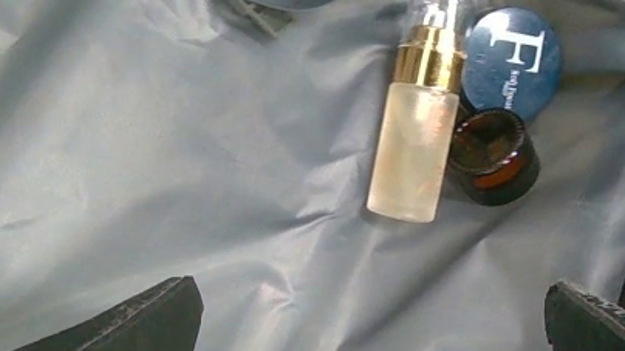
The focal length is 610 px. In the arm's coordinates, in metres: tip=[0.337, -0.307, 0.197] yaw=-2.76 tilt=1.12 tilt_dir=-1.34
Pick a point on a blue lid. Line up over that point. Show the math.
Blue lid: pixel (514, 65)
Where the gripper would land: (278, 325)
Gap right in the image ≈ 0.122 m
Gap up in the image ≈ 0.145 m
Image right, in the arm's axes = (cos(yaw), sin(yaw)) = (cos(-2.76), sin(-2.76)) = (-0.928, -0.372)
Image up, in the arm's axes = (-sin(yaw), cos(yaw)) = (0.372, -0.928)
Move = gap right × image right + gap up × image up = 0.122 × (-0.928, -0.372) + 0.145 × (0.372, -0.928) = (-0.059, -0.180) m
Goal = tip + move = (0.337, -0.307) + (-0.059, -0.180) = (0.278, -0.487) m
Distance to move = √((-0.059)² + (-0.180)²) = 0.189 m
Lined up before the move (within 0.02 m)? 0.189 ≥ 0.02, so no
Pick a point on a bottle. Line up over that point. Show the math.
Bottle: pixel (424, 92)
Where the gripper would land: (278, 325)
Gap right in the image ≈ 0.064 m
Gap up in the image ≈ 0.117 m
Image right, in the arm's axes = (cos(yaw), sin(yaw)) = (cos(-2.76), sin(-2.76)) = (-0.928, -0.372)
Image up, in the arm's axes = (-sin(yaw), cos(yaw)) = (0.372, -0.928)
Move = gap right × image right + gap up × image up = 0.064 × (-0.928, -0.372) + 0.117 × (0.372, -0.928) = (-0.016, -0.132) m
Goal = tip + move = (0.337, -0.307) + (-0.016, -0.132) = (0.321, -0.439) m
Distance to move = √((-0.016)² + (-0.132)²) = 0.133 m
Lined up before the move (within 0.02 m)? 0.133 ≥ 0.02, so no
